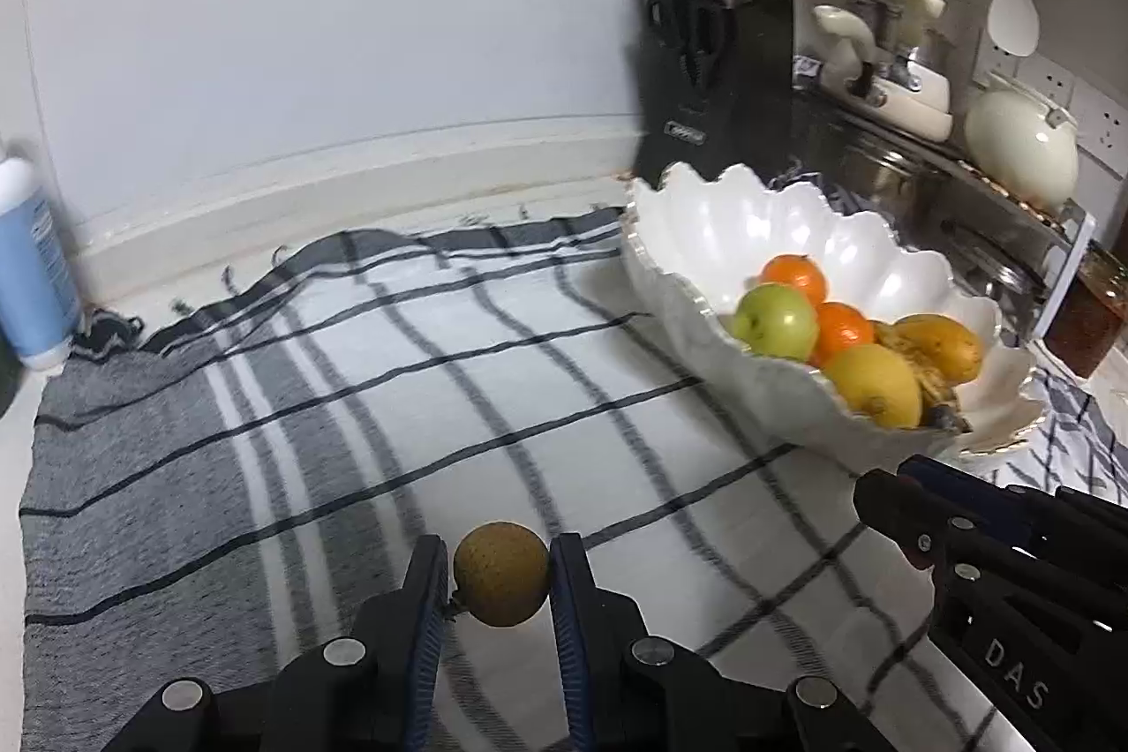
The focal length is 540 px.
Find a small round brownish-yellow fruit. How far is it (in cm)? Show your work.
Pixel: (500, 560)
Edges: (500, 522), (500, 626)
Size in pixels = 626 - 522 = 104 px
Physical size ≈ 2.3 cm
Distance = focal length * physical size / size in pixels = 540 * 2.3 / 104 = 11.9 cm
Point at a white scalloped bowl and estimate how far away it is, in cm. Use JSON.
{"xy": [696, 241], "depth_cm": 34.2}
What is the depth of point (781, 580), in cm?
19.3
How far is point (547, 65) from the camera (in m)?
0.407
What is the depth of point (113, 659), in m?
0.148
